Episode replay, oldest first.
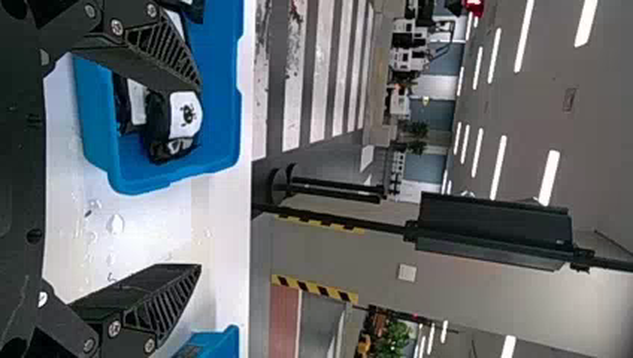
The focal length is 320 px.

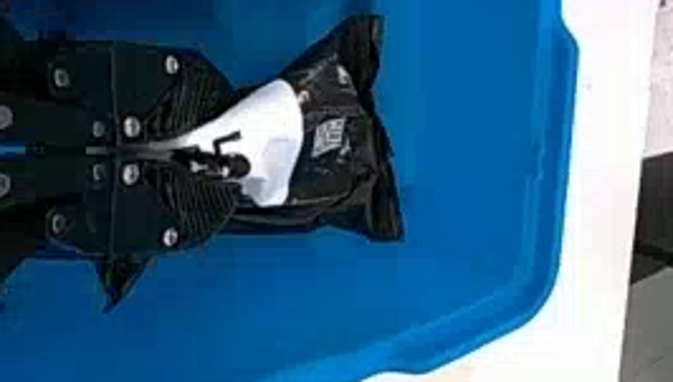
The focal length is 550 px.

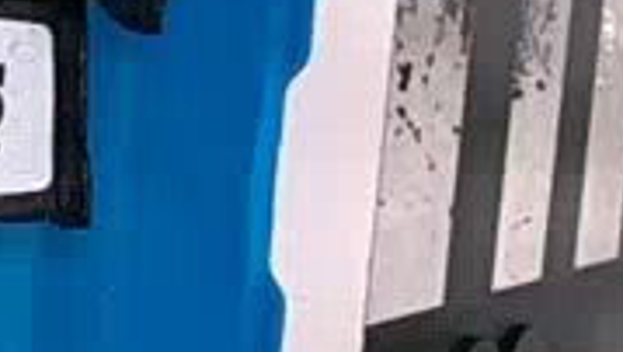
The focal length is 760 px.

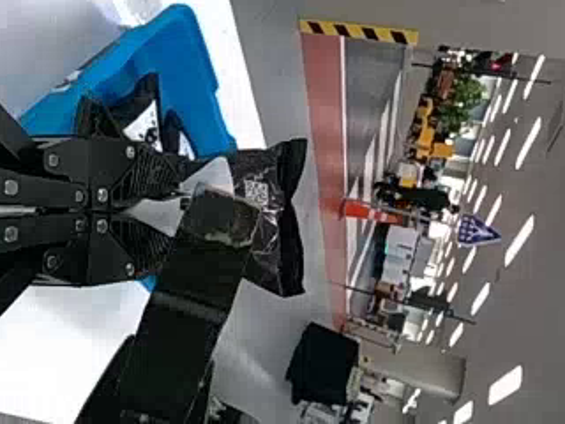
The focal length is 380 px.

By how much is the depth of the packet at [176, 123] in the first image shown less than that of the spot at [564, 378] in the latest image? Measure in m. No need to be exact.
2.8 m

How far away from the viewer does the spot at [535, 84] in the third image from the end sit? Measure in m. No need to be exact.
0.2 m

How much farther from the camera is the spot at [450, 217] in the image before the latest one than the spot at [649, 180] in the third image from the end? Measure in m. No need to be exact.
0.5 m

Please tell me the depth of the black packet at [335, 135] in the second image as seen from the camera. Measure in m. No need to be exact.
0.2 m

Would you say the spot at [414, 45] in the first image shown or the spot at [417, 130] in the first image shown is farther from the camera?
the spot at [417, 130] in the first image shown

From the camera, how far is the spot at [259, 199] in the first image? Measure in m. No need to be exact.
2.5 m

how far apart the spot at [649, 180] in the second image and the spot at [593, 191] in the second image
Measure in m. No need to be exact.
1.6 m

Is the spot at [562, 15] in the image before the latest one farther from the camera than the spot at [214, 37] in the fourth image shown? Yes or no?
yes

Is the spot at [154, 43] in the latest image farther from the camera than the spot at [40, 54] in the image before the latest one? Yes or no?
yes

